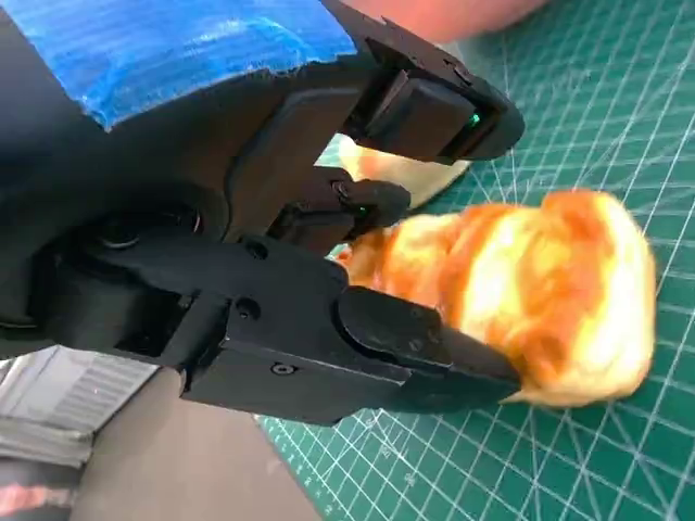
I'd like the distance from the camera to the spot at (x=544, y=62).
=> 7.8 inches
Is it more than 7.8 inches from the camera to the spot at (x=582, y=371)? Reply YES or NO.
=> NO
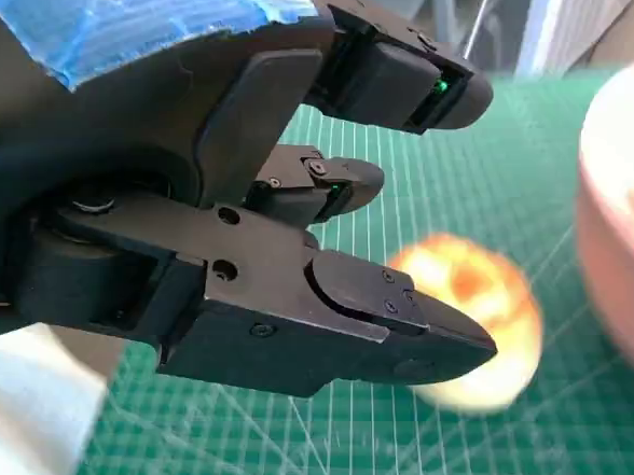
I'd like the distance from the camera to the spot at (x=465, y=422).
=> 7.2 inches
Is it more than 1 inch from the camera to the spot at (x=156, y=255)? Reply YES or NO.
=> YES
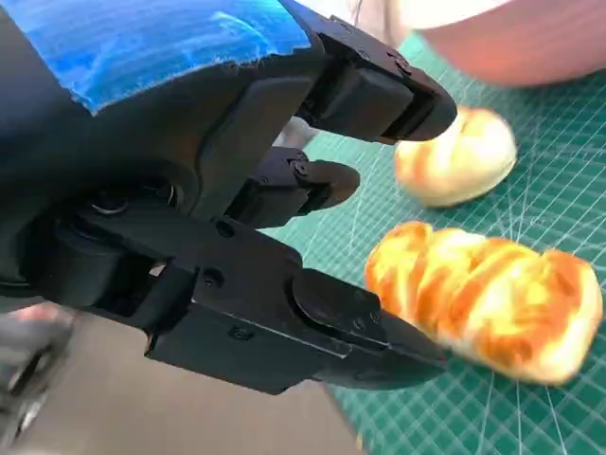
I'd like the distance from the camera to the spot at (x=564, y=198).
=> 8.2 inches
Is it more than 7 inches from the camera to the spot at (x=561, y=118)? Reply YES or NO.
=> YES
